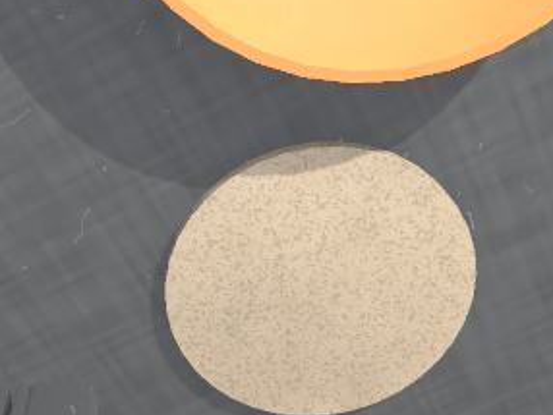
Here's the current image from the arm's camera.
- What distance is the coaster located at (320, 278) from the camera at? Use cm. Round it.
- 26 centimetres
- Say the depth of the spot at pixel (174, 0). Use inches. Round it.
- 8 inches
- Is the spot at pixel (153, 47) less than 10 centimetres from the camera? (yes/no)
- no
